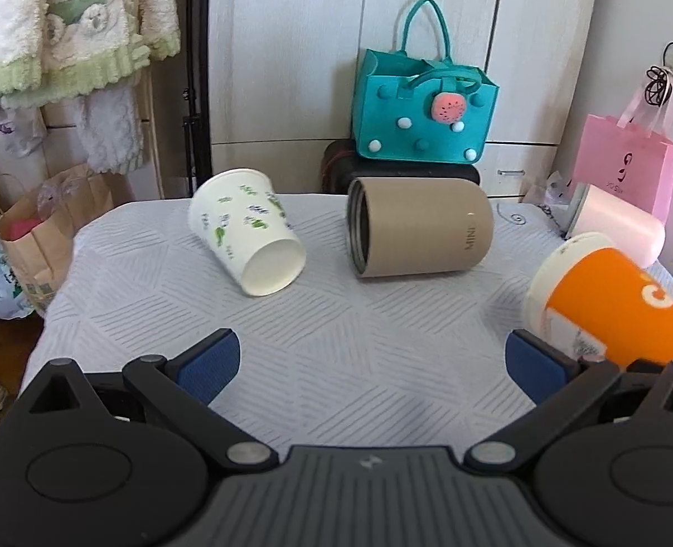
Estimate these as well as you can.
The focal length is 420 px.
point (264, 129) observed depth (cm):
94
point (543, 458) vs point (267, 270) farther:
point (267, 270)
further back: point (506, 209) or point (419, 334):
point (506, 209)
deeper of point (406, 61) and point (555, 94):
point (555, 94)
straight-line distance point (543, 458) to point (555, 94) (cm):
127
